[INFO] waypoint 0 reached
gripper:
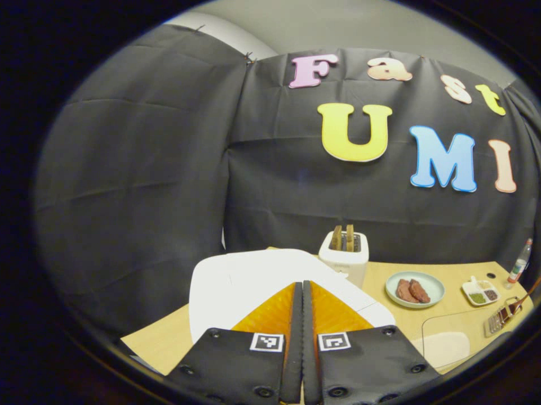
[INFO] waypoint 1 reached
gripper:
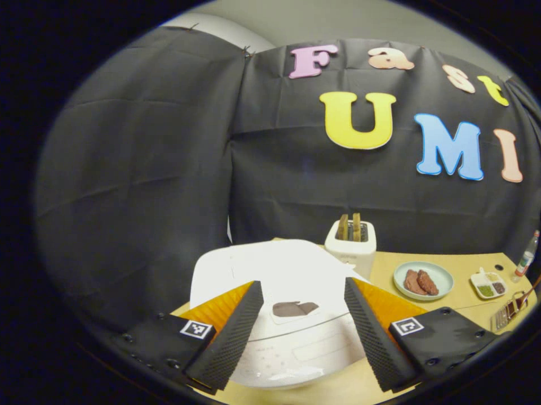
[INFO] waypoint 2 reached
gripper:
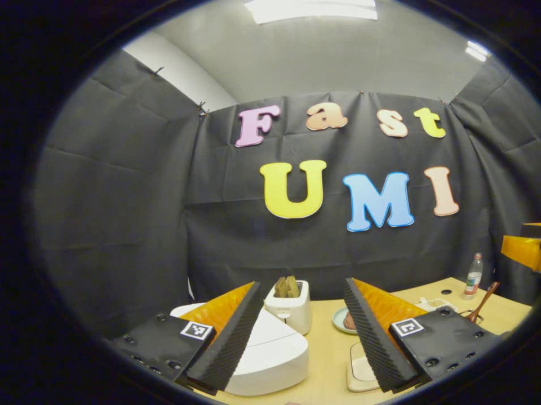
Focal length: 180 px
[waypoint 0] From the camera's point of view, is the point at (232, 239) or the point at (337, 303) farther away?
The point at (232, 239).
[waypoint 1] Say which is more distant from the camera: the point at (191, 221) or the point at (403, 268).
The point at (191, 221).
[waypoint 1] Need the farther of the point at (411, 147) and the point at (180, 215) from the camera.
The point at (180, 215).
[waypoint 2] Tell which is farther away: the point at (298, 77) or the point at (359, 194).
The point at (298, 77).
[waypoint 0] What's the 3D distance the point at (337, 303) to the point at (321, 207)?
72.3 centimeters.
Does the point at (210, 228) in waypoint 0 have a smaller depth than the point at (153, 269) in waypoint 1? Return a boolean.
False
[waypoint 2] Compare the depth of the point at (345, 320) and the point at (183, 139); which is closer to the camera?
The point at (345, 320).
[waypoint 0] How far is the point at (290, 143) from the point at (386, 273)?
79.2 centimeters.
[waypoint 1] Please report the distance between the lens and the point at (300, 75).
75.2 centimeters.
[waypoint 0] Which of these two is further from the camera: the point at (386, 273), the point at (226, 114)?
The point at (226, 114).
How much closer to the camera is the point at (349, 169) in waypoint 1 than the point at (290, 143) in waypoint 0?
14.4 centimeters.
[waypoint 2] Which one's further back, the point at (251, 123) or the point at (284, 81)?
The point at (284, 81).
